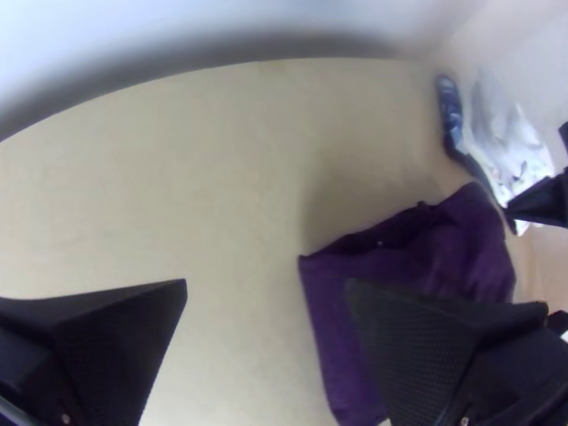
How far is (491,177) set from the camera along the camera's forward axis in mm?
406

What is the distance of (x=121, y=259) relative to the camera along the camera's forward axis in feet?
0.642

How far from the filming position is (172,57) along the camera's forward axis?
0.403m

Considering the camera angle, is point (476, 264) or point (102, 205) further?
point (476, 264)

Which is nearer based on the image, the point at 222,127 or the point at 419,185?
the point at 222,127

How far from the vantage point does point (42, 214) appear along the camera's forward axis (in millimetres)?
174

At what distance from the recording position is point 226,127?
0.875 ft

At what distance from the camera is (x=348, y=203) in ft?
0.963

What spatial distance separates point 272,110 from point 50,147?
24.5cm

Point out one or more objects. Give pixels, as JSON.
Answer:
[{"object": "shirt", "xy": [418, 259]}]

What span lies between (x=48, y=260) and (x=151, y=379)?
0.184 metres

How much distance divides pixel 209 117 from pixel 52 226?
0.190 metres

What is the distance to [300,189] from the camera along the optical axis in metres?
0.276

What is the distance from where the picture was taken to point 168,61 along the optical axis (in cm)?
40.4

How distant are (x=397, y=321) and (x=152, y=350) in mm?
79

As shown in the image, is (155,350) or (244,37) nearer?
(155,350)

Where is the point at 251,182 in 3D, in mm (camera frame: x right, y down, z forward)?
(-31, -29, 259)

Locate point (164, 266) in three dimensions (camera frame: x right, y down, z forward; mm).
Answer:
(-99, 44, 208)
